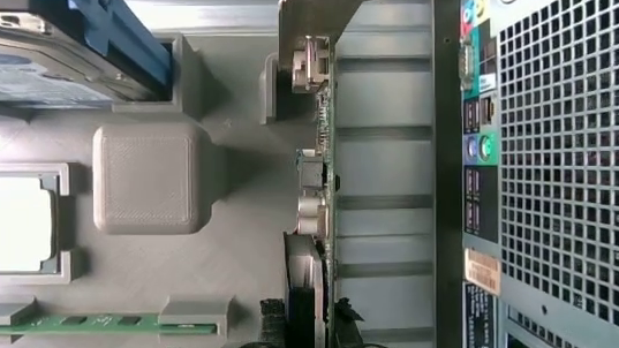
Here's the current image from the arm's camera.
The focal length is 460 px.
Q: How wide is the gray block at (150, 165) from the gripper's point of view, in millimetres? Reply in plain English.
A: Just about 30 mm.
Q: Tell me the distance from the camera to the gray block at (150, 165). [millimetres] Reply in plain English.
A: I'd estimate 116 mm.
